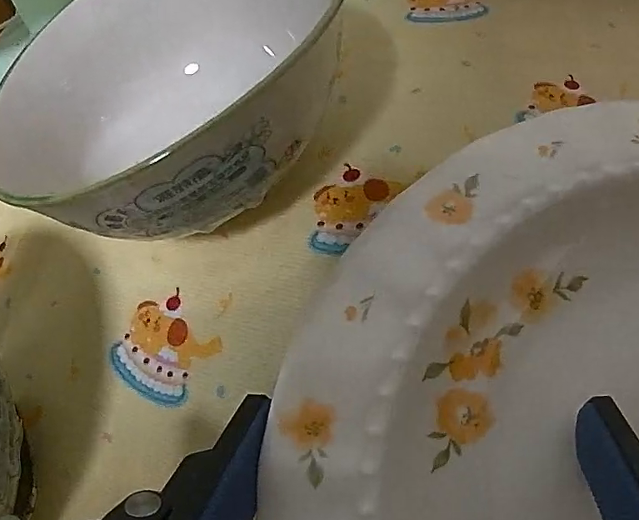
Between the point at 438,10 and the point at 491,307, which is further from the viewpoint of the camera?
the point at 438,10

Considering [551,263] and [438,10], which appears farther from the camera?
[438,10]

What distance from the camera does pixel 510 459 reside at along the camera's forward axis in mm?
109

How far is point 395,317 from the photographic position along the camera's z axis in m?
0.112

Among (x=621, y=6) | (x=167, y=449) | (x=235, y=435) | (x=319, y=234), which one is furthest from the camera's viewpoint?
(x=621, y=6)

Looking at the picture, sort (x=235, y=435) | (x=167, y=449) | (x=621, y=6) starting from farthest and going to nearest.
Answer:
1. (x=621, y=6)
2. (x=167, y=449)
3. (x=235, y=435)

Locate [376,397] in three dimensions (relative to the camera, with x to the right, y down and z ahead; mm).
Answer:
(12, 29, 105)

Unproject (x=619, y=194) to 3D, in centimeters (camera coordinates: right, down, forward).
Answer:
(7.6, -1.7, 11.4)

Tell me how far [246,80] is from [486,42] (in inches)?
3.94

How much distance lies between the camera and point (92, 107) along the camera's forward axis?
0.171 m

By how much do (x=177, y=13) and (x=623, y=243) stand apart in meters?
0.172

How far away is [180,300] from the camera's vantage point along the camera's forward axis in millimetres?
169

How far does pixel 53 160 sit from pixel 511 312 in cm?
15.1

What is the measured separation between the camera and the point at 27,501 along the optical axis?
0.487ft

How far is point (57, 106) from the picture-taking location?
6.28 inches

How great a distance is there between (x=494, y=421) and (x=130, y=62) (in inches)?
6.80

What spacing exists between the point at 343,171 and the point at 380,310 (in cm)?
7.6

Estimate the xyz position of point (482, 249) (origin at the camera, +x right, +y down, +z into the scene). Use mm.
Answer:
(38, -2, 114)

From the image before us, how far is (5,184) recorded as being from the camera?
12.4 cm

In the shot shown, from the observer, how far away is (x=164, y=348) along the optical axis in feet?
0.532

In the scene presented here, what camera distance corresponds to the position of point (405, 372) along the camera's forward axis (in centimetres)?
10.6

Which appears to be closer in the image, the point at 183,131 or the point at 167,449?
the point at 167,449

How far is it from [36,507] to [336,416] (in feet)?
0.421
